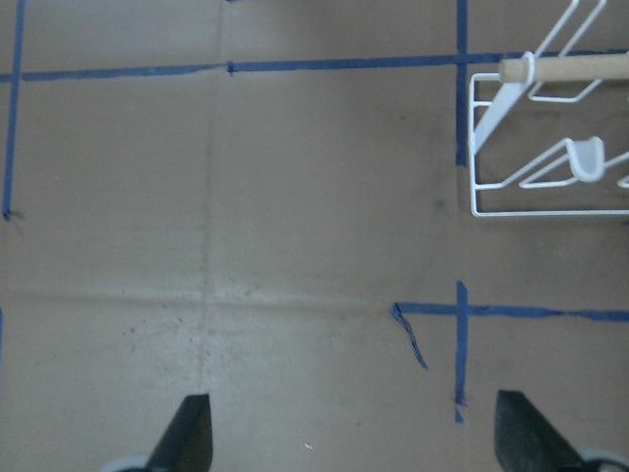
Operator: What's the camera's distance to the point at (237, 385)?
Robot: ~46.3 centimeters
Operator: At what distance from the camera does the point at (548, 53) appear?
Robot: ~43.9 centimeters
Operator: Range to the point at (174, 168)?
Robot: ~48.9 centimeters
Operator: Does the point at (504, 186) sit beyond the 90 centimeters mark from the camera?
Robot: No
